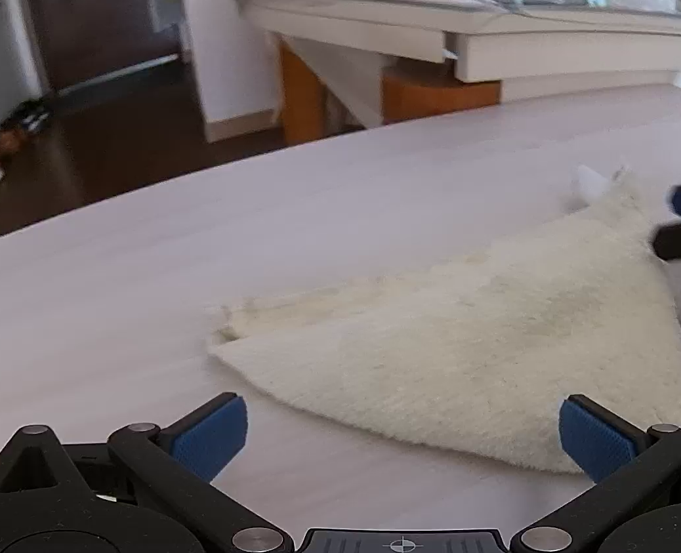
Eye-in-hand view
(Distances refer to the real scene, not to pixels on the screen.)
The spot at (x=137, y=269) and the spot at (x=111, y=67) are 3.25 m apart.
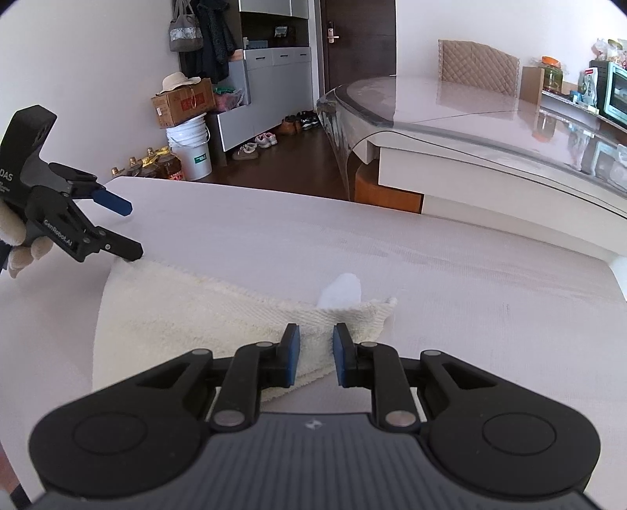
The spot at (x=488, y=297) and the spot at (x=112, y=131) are 2.09 m apart.
